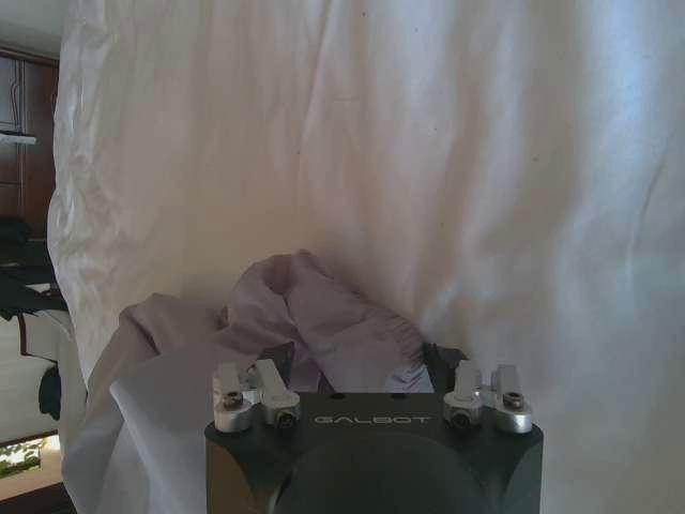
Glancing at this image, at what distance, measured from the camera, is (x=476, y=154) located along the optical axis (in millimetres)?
192

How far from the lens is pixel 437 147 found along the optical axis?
20.8 centimetres

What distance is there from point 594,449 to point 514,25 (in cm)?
17.5

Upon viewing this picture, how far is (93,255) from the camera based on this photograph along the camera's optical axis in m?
0.87

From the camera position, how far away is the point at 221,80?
386mm

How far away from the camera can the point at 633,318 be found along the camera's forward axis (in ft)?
0.49

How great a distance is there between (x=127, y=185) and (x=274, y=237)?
1.440 feet

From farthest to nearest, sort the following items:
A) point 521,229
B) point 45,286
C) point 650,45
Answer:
point 45,286 > point 521,229 > point 650,45

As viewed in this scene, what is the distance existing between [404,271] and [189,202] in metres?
0.32

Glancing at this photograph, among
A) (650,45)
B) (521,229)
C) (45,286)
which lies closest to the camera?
(650,45)

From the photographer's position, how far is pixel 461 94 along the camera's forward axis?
19.6 cm

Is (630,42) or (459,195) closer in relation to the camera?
(630,42)

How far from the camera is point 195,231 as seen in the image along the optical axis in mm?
456

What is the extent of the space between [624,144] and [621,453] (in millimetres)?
114

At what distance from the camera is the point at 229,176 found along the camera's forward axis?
1.258 ft

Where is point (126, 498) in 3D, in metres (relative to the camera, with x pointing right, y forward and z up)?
(-0.155, 0.305, -0.175)

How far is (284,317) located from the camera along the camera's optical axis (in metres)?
0.24

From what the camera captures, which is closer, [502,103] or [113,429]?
[502,103]

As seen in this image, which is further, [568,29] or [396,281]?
[396,281]

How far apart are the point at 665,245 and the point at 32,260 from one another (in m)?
3.17

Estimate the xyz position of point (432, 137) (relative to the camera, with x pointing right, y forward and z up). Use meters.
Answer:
(0.048, 0.209, 0.061)

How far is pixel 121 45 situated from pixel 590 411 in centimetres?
80.8

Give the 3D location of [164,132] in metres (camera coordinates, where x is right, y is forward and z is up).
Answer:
(-0.215, 0.518, 0.159)
